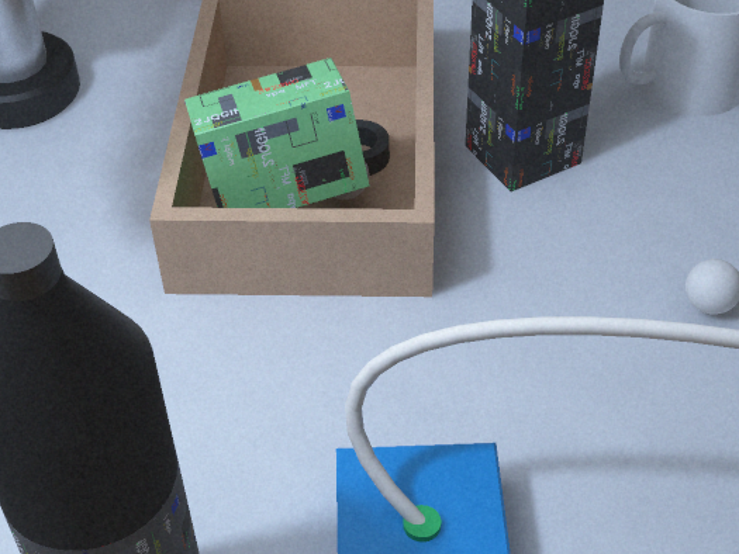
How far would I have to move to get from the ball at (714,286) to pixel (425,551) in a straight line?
301 mm

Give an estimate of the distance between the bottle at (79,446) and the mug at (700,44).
670 mm

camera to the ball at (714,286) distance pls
842 mm

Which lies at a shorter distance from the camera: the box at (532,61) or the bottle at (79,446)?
the bottle

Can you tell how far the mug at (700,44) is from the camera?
983 mm

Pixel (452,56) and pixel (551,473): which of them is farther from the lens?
pixel (452,56)

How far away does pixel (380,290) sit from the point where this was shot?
884 mm

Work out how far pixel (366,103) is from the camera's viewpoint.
1050 mm

